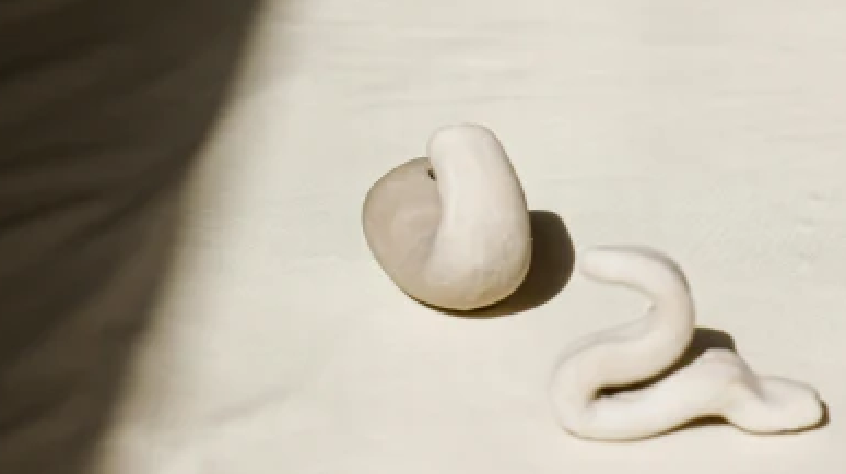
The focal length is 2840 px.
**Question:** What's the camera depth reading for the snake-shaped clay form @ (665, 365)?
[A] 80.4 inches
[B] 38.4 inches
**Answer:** [B] 38.4 inches

